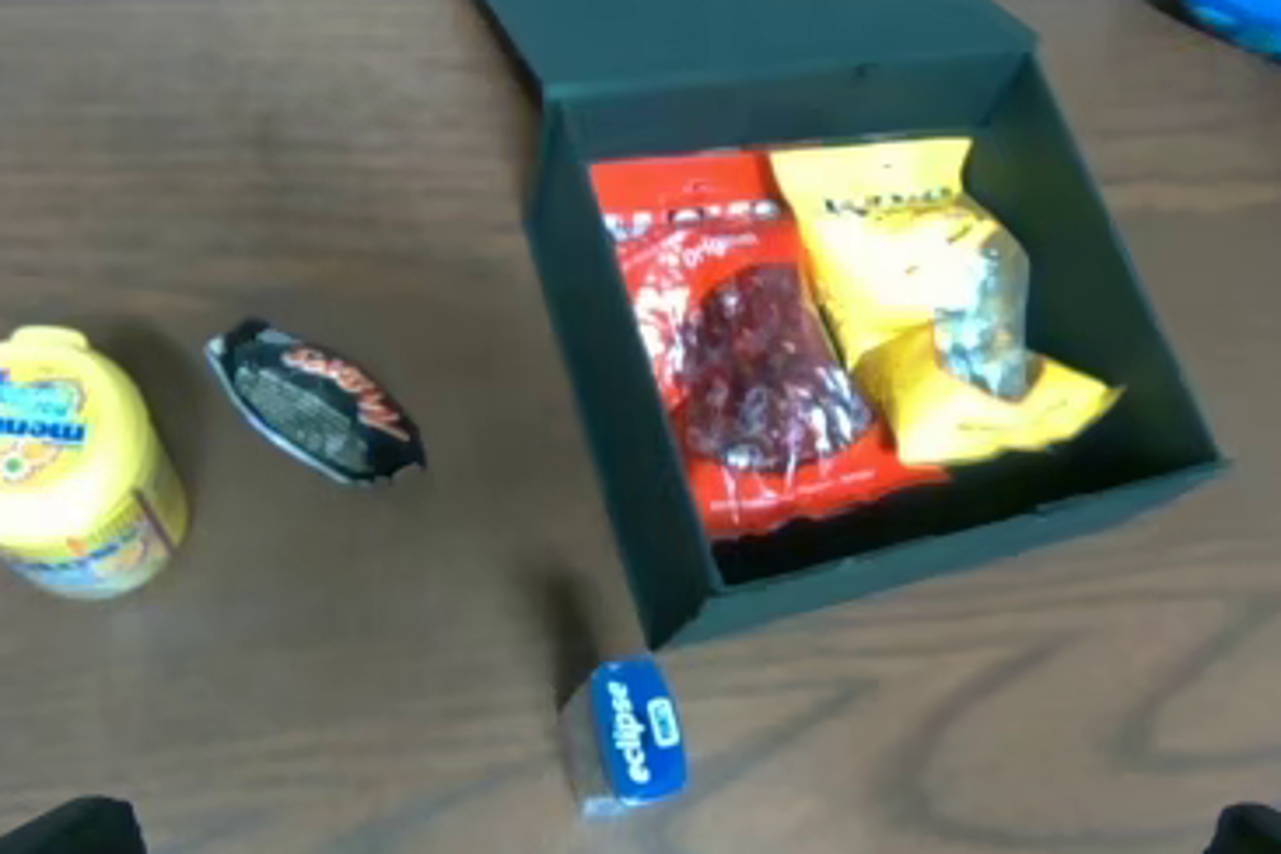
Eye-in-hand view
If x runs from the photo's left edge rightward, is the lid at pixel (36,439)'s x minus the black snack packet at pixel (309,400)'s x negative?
yes
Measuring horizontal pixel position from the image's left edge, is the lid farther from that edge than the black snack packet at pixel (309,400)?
no
